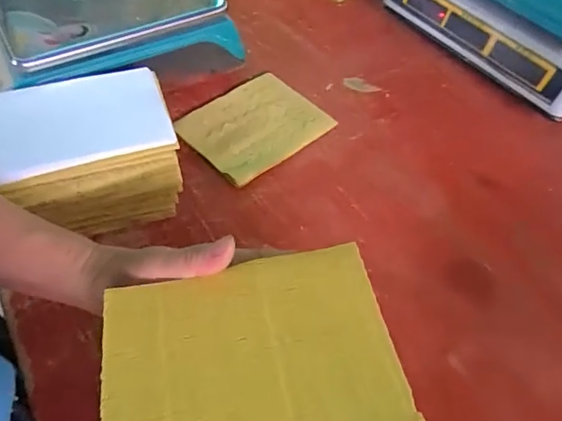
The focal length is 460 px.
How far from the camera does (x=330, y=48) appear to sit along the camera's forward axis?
647 millimetres

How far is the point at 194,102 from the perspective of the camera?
56.3 centimetres

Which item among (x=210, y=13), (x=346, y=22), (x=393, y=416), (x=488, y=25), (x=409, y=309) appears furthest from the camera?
(x=346, y=22)

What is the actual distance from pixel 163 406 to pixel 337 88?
1.465 feet

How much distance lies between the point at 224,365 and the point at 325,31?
0.54m

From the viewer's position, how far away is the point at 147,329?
275mm

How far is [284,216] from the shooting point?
463 millimetres

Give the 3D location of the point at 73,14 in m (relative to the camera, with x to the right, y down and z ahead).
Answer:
(-0.226, -0.215, 0.494)

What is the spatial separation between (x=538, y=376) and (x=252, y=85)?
43.5 cm

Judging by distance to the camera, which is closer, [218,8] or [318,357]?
[318,357]

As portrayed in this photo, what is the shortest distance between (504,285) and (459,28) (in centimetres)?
36.8

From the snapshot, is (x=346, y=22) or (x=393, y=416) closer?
(x=393, y=416)

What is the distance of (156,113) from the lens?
1.462ft

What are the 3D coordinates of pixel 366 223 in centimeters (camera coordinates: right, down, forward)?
(8.8, 1.3, 46.5)

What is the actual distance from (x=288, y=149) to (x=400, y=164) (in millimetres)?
129

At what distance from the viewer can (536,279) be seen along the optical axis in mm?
436

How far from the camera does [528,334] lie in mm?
401

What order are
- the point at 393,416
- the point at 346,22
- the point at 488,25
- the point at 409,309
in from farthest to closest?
the point at 346,22, the point at 488,25, the point at 409,309, the point at 393,416

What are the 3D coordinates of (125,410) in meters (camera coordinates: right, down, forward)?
(-0.080, 0.103, 0.252)

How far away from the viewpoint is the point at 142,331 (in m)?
0.28

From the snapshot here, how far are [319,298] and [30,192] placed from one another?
0.26m

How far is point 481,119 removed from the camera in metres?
0.56
